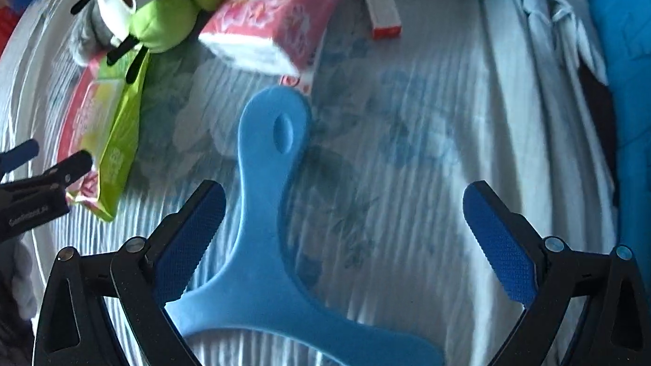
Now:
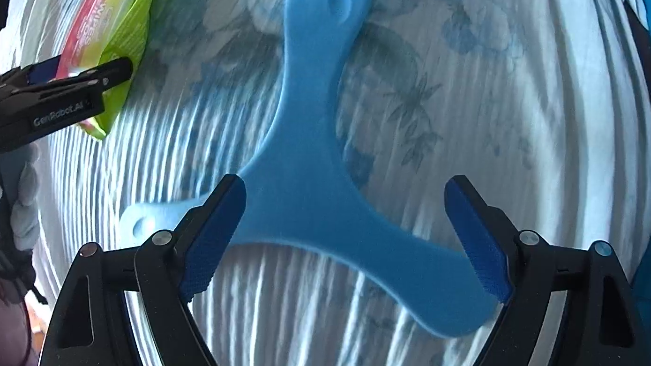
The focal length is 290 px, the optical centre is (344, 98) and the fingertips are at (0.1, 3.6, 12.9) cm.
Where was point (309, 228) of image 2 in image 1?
[272, 319]
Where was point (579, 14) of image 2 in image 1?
[521, 104]
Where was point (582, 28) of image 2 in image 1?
[524, 119]
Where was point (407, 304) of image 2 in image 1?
out of view
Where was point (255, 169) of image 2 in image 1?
[226, 275]
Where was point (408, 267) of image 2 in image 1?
[355, 347]
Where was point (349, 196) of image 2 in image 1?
[302, 295]
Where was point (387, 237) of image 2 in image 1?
[335, 325]
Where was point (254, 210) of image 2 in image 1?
[228, 306]
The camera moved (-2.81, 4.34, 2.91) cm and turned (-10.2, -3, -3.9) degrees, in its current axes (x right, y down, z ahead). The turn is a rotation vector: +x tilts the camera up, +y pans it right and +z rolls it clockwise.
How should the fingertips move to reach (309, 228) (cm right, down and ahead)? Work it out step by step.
Match in image 1: (272, 319)
Lens distortion: too large to triangulate
Estimated depth ≈ 13.4 cm
Right of the camera ≈ -1.8 cm
Down from the camera ≈ 6.5 cm
Offset = (right, down, depth) - fingertips = (-1.8, 6.5, 13.4) - (0.1, 3.6, 12.9) = (-1.9, 2.9, 0.5) cm
Between the fingers? no
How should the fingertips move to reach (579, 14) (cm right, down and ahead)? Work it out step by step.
Match in image 1: (521, 104)
Lens distortion: too large to triangulate
Estimated depth ≈ 16.9 cm
Right of the camera ≈ 18.9 cm
Down from the camera ≈ -6.7 cm
Offset = (right, down, depth) - fingertips = (18.9, -6.7, 16.9) - (0.1, 3.6, 12.9) = (18.8, -10.3, 4.0) cm
Between the fingers? no
